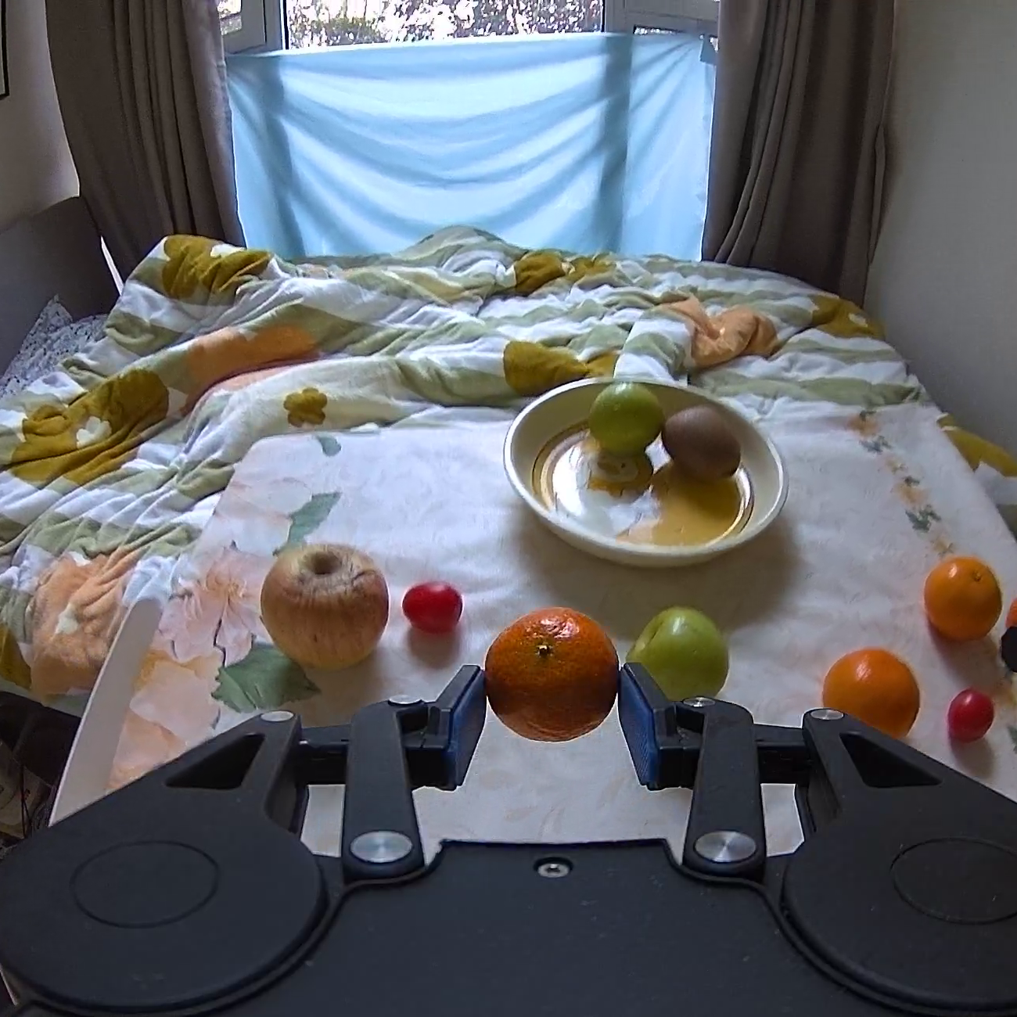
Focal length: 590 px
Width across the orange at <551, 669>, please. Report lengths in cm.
It measures about 3.2 centimetres.
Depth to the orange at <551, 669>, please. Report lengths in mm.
Maybe 132 millimetres.
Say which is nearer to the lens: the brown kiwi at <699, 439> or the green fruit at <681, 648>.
The green fruit is closer.
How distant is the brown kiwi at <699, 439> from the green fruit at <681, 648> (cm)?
approx 17.5 centimetres
